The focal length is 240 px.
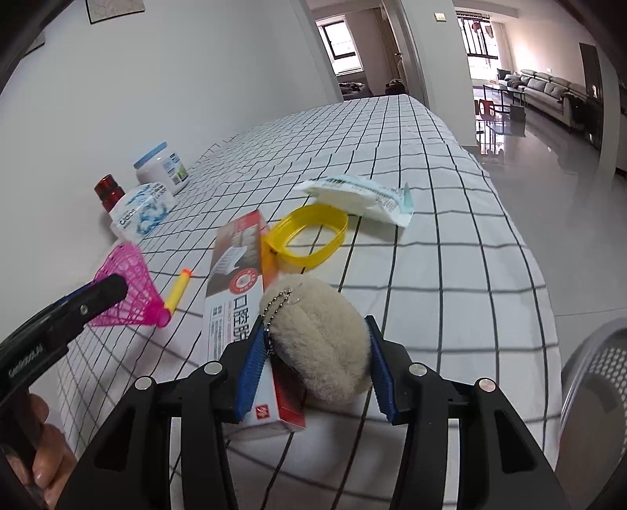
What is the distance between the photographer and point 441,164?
265 mm

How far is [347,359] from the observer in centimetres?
8.8

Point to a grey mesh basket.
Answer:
(596, 392)

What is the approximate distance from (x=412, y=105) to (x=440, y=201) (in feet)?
1.791

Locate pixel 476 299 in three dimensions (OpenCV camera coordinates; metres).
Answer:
(0.112, 0.022, 0.139)

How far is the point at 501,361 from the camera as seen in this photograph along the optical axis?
0.342 ft

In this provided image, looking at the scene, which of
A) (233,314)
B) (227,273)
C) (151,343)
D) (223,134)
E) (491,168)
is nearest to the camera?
(233,314)

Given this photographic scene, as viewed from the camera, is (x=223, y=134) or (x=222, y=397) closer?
(x=222, y=397)

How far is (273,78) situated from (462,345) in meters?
1.836

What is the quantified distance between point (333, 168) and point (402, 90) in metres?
3.648

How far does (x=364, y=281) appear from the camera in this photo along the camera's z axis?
7.21 inches

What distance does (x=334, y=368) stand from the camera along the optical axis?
0.284 ft

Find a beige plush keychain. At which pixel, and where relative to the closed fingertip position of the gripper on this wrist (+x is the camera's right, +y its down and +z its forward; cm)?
[321,337], offset (0.2, -1.0, -3.9)

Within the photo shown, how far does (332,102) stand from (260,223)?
2.084 metres

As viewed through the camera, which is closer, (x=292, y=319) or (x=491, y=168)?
(x=292, y=319)

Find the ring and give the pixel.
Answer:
(310, 235)

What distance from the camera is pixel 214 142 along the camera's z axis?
90.0 centimetres

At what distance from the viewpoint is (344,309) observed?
0.096 meters

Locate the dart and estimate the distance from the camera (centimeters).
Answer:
(178, 292), 24.2 centimeters

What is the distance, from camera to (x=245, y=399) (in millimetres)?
71

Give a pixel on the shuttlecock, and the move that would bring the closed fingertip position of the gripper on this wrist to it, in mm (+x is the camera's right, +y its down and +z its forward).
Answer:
(133, 292), offset (-127, -20, 3)

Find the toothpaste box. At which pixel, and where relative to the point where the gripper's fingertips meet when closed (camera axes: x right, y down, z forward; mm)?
[243, 290], offset (-51, -20, 35)

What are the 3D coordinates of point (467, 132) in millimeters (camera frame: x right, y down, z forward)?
(1353, -1197, 1569)
